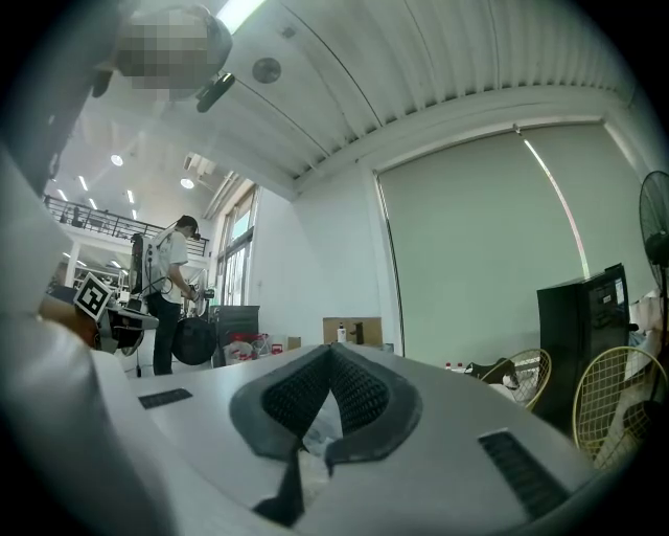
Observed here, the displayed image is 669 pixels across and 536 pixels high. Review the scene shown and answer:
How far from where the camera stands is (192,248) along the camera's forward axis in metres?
4.623

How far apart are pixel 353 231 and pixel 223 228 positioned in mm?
5636

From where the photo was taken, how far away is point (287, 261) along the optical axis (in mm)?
2080

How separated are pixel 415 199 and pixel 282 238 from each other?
1.786 m

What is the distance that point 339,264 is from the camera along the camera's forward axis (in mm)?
1588

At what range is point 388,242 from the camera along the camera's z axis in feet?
4.640

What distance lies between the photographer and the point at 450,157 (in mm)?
1190

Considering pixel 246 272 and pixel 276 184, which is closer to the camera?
pixel 276 184

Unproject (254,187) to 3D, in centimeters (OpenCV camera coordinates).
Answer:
(-223.2, -227.0, 405.8)

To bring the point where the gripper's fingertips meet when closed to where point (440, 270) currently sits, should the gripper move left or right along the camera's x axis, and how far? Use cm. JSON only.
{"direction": "right", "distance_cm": 92.8}

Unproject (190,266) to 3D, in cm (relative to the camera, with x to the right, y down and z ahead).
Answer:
(-487.6, 1.8, 441.3)

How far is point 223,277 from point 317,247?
4045mm

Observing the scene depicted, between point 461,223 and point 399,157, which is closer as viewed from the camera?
point 461,223

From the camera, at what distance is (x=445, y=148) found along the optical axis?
1.217 m

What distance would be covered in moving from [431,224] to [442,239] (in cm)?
17.2

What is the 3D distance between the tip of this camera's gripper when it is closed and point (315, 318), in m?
1.636

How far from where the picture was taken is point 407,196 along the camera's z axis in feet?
4.698

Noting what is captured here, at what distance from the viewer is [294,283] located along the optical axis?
1.939m

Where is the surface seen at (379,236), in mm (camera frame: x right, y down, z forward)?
(431, -264, 1347)

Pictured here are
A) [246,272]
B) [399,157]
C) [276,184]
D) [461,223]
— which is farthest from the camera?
[246,272]

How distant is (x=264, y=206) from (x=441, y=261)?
295.5 cm

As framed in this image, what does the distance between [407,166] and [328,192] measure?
0.957m

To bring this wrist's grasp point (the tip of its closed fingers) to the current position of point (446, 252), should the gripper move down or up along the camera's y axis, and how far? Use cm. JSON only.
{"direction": "up", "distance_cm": 16.4}

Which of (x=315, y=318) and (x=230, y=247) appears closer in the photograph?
(x=315, y=318)

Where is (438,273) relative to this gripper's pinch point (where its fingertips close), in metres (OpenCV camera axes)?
(0.911, 0.013, 1.072)

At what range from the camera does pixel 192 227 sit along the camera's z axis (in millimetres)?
1210

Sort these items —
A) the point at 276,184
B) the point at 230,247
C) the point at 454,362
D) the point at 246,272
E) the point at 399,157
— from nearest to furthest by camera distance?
the point at 454,362 < the point at 399,157 < the point at 276,184 < the point at 246,272 < the point at 230,247
